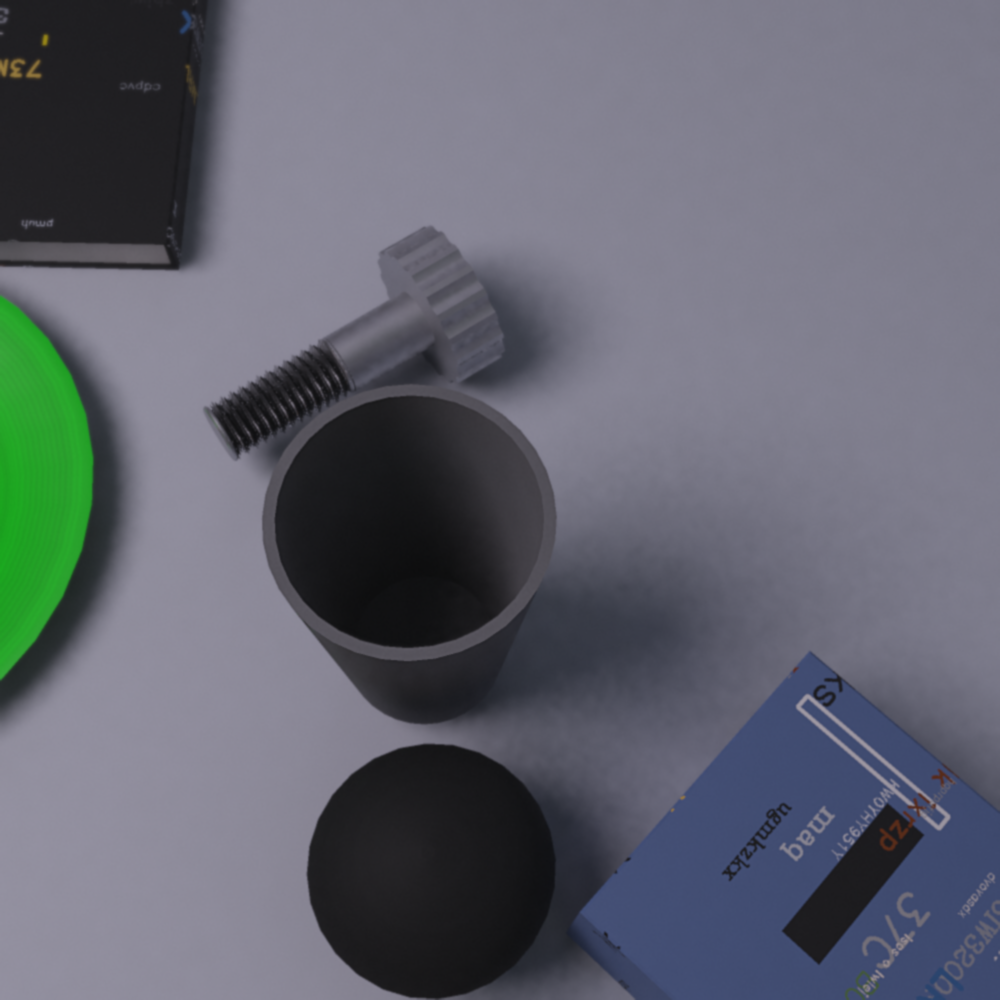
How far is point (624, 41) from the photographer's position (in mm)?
536

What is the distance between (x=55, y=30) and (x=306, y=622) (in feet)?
0.92

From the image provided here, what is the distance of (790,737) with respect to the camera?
382 millimetres

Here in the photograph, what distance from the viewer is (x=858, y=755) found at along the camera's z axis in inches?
14.99

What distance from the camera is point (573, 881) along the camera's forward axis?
0.43m

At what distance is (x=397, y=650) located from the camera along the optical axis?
13.22 inches

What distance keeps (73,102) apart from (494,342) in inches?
6.82

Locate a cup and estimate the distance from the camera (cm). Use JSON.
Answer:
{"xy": [411, 543], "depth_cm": 43.5}

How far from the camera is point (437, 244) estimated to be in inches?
17.83

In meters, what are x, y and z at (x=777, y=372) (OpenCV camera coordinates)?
(0.092, -0.042, 0.489)

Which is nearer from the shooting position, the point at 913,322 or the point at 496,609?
the point at 496,609

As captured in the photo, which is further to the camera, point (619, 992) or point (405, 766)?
point (619, 992)

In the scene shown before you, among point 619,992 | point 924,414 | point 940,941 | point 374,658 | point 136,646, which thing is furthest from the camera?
point 924,414

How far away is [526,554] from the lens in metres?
0.38

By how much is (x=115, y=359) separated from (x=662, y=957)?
0.26 meters

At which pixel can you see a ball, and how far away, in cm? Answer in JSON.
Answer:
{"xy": [431, 871], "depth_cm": 36.5}

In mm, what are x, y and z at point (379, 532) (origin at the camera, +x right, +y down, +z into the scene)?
(-34, 9, 422)

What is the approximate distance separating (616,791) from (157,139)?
263 mm

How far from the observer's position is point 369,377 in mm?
458
